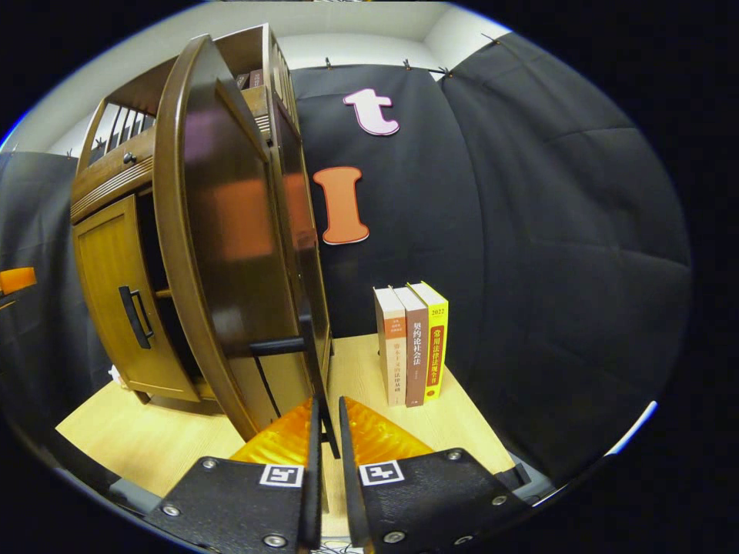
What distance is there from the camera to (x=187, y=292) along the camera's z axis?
7.3 cm

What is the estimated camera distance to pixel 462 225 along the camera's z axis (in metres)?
0.912

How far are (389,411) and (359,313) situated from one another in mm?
506

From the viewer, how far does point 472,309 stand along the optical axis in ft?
3.228

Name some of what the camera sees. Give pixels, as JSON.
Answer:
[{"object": "wooden tabletop", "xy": [166, 446]}]

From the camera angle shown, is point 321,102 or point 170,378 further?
point 321,102

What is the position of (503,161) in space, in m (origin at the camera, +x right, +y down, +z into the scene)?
(0.537, -0.490, 0.740)

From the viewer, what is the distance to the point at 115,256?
287mm

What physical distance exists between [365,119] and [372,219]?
47.3cm

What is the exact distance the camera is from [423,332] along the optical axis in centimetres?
44.5

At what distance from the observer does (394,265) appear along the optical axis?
3.038 ft

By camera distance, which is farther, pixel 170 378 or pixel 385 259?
pixel 385 259

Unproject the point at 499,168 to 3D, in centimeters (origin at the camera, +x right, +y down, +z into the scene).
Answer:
(52.6, -46.6, 76.8)

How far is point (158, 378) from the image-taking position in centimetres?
37.2

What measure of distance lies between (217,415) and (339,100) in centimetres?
129.8

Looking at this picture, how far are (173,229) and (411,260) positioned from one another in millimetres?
894

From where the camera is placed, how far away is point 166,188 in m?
0.059
